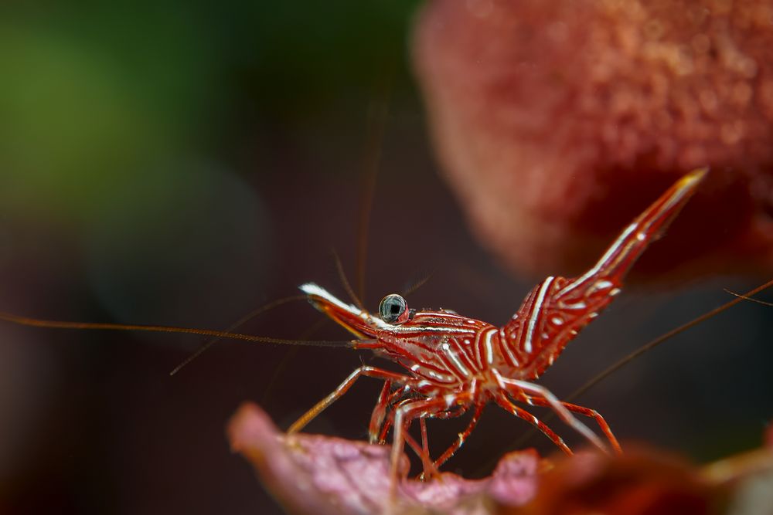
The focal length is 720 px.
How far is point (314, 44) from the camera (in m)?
0.08
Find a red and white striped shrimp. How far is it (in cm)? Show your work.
Location: (486, 348)
Edges: (288, 431), (706, 172)
Size in pixels = √((706 - 288)² + (431 - 172)²) = 492 px
True size ≈ 3.7 cm
Distance from the camera = focal length × true size / size in pixels = 720 × 3.7 / 492 = 5.4 cm
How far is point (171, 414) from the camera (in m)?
0.07
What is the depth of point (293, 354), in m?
0.07
